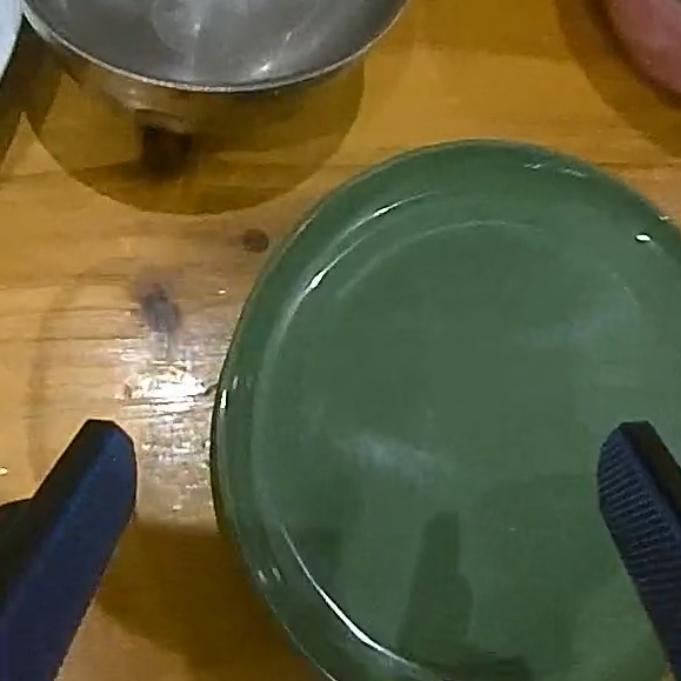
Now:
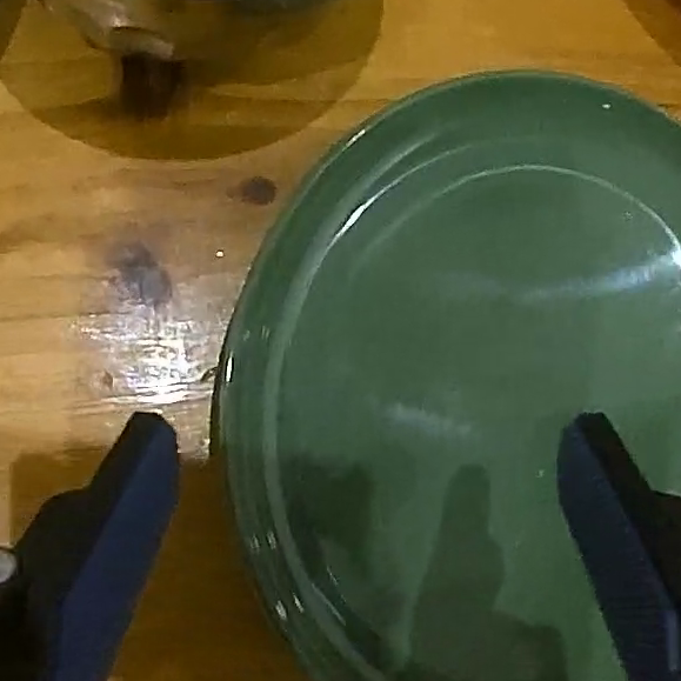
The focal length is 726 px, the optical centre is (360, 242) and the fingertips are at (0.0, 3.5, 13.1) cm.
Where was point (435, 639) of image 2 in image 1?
[419, 628]
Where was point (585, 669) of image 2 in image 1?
[563, 662]
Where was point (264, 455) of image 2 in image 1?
[255, 458]
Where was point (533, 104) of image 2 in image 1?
[491, 168]
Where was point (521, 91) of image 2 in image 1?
[480, 158]
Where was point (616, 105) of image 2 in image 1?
[566, 169]
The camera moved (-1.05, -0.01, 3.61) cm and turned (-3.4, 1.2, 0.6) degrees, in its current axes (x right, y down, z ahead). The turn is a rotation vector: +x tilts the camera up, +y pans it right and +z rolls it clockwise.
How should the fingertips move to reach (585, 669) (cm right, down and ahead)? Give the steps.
Match in image 1: (563, 662)
Lens distortion: too large to triangulate
Depth by eye ≈ 15.3 cm
Right of the camera ≈ 5.6 cm
Down from the camera ≈ 10.7 cm
From the fingertips = (right, down, depth) - fingertips = (5.6, 10.7, 15.3) - (0.0, 3.5, 13.1) = (5.6, 7.2, 2.2) cm
Is that point where the fingertips would close? no
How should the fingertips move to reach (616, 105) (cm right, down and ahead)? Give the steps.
Match in image 1: (566, 169)
Lens distortion: too large to triangulate
Depth by eye ≈ 18.8 cm
Right of the camera ≈ 7.0 cm
Down from the camera ≈ -3.8 cm
From the fingertips = (right, down, depth) - fingertips = (7.0, -3.8, 18.8) - (0.0, 3.5, 13.1) = (7.0, -7.3, 5.7) cm
Is that point where the fingertips would close? no
